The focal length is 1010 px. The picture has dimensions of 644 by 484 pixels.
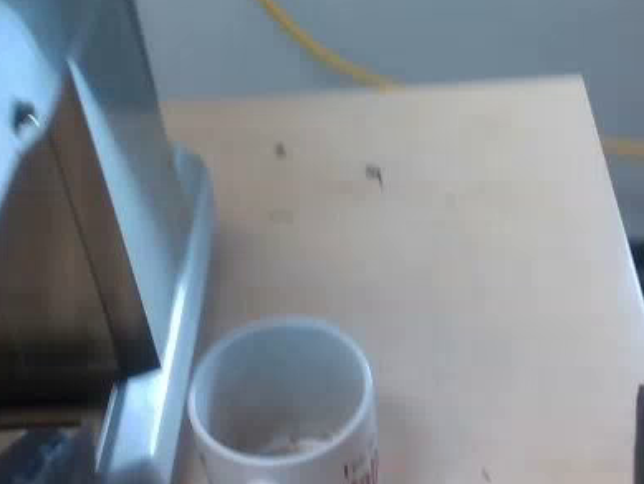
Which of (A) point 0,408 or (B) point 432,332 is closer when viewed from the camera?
(A) point 0,408

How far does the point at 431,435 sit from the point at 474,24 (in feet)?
2.798

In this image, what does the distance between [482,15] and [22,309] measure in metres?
0.918

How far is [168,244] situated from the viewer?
1.792 feet

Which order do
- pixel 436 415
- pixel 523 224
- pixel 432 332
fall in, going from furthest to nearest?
pixel 523 224, pixel 432 332, pixel 436 415

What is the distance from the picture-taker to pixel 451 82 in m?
1.341

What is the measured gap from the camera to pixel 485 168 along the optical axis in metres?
0.696

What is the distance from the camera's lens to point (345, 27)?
1299 millimetres

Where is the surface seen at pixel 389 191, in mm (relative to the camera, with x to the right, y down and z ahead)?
(46, -34, 688)

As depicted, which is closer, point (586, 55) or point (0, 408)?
point (0, 408)

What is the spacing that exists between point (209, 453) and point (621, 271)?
302 millimetres

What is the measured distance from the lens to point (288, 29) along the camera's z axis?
1.298 metres

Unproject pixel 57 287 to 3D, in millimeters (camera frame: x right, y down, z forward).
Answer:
(-124, 21, 479)

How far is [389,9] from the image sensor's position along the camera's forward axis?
1.276m

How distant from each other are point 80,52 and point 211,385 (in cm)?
15.6

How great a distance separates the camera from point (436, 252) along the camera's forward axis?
0.638 m

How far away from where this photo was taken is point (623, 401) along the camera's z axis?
538mm

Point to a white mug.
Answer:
(285, 450)
